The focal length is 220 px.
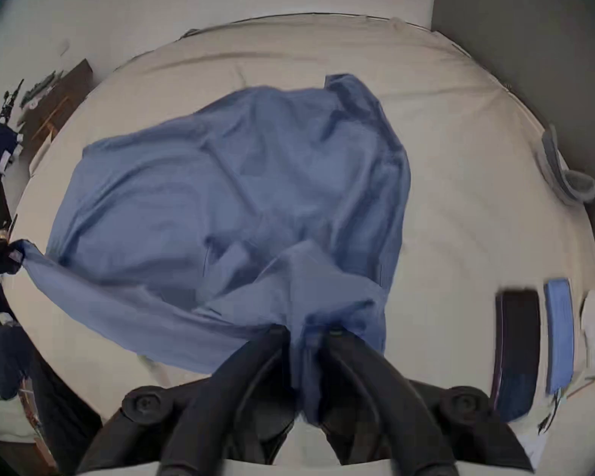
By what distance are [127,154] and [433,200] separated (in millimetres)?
488

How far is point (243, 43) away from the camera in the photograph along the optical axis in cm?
46.8

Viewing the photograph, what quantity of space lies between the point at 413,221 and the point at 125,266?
335 millimetres

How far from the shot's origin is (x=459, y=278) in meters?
0.178

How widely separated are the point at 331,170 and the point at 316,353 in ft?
0.640

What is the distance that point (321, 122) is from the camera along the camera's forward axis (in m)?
0.252

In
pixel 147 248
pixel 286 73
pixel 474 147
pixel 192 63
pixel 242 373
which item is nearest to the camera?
pixel 242 373

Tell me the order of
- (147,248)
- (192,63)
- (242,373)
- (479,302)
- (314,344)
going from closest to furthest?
(242,373) < (314,344) < (479,302) < (147,248) < (192,63)

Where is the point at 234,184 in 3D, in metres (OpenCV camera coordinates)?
(-0.073, -0.062, 0.238)

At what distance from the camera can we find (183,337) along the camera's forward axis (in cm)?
16.4

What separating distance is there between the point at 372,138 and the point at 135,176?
0.355 m

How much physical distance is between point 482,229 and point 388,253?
13.5cm

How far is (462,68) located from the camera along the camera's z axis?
14.32 inches

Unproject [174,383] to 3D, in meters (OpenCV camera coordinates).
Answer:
(-0.122, 0.144, 0.159)

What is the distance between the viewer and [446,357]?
0.151 meters

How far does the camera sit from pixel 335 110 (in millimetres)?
257

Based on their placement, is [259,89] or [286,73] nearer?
[259,89]

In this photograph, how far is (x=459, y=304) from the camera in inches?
6.63

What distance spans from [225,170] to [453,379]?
341 mm

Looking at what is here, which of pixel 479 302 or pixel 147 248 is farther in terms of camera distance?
pixel 147 248

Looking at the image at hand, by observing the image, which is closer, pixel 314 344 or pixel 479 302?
pixel 314 344

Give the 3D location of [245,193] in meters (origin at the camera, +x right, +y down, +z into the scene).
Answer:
(-0.057, -0.049, 0.229)

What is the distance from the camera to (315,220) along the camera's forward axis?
21.1cm
